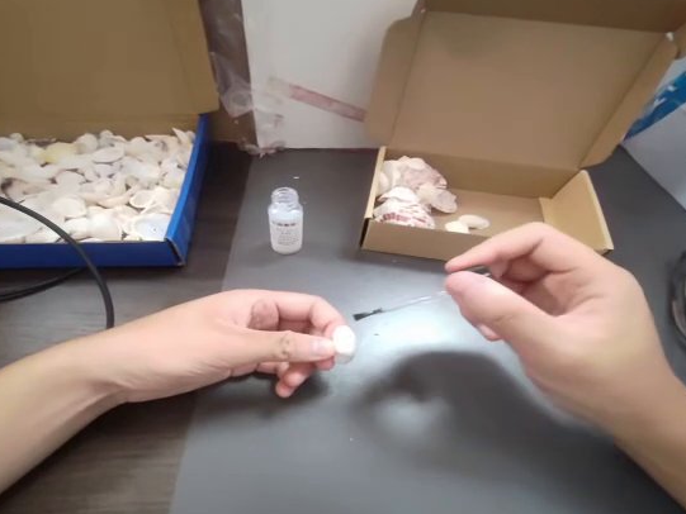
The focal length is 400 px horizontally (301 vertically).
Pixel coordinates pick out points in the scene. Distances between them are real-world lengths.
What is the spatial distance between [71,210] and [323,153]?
0.789 ft

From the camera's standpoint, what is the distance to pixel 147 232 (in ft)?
0.967

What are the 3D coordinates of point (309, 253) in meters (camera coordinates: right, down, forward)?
(-0.028, -0.003, 0.318)

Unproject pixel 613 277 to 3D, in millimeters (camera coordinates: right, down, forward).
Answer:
(110, 11, 171)

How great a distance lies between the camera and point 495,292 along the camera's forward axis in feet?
0.508

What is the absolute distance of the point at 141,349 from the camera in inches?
6.68

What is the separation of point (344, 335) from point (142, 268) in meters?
0.178

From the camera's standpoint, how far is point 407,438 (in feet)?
0.710

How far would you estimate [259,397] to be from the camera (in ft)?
0.730

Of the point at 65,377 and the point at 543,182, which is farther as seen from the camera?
the point at 543,182

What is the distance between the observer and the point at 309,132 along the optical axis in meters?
0.398

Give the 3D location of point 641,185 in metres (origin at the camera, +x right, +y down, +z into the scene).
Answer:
(0.303, -0.096, 0.437)

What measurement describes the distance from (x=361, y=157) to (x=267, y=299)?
274mm

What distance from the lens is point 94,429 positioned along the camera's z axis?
0.204m

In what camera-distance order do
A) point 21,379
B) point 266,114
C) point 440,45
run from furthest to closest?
point 266,114
point 440,45
point 21,379

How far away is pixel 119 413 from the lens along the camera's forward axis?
21.0 cm

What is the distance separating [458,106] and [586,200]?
144mm

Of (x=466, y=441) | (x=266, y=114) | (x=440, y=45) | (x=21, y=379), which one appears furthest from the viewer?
(x=266, y=114)

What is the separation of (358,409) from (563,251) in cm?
15.4

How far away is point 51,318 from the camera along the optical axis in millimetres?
258

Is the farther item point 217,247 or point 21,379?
point 217,247

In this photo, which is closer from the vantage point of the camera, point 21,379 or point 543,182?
point 21,379

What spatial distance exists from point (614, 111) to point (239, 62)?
0.294m
